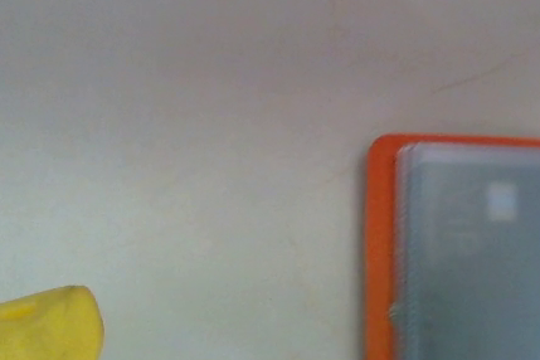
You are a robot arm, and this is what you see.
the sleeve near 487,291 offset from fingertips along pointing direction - 1.5 inches
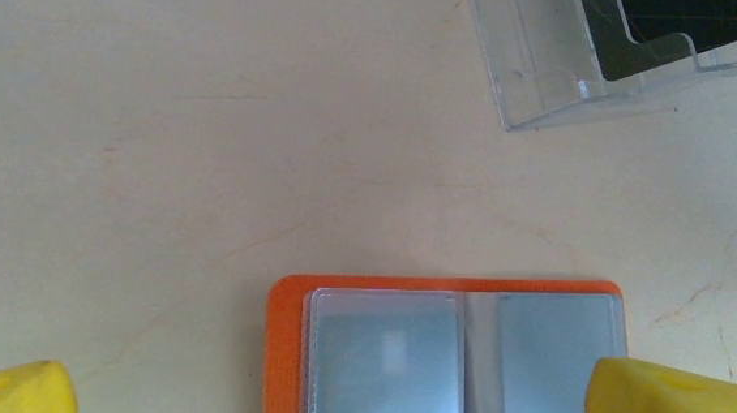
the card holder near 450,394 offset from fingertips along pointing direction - 1.4 inches
